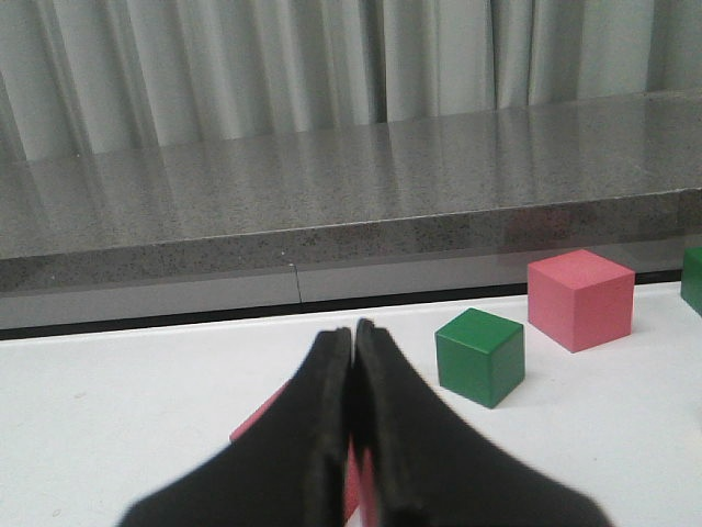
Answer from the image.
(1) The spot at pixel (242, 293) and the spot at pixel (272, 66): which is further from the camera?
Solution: The spot at pixel (272, 66)
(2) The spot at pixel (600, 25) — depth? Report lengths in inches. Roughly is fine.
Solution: Approx. 43 inches
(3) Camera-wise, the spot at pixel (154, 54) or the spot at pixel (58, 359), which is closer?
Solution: The spot at pixel (58, 359)
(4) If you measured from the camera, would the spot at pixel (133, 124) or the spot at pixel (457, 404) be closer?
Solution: The spot at pixel (457, 404)
